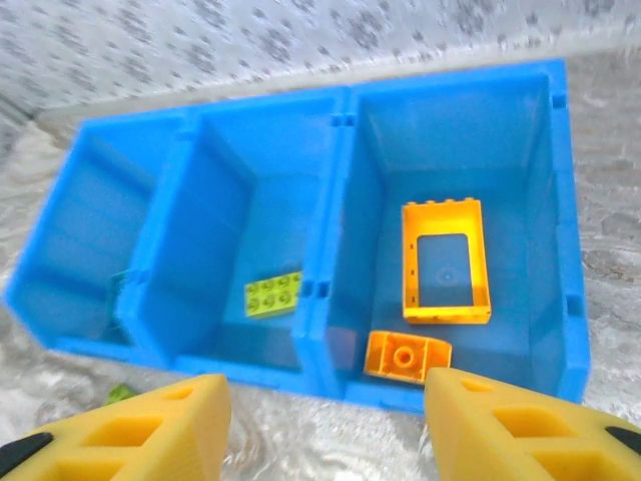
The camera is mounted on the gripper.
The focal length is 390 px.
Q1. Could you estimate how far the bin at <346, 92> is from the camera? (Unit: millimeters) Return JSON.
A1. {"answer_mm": 309}

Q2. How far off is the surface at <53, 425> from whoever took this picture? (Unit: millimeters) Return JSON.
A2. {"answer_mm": 68}

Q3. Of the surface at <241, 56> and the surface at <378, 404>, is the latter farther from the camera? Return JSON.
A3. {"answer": false}

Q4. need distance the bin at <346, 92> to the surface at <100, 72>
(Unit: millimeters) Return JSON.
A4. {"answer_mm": 474}

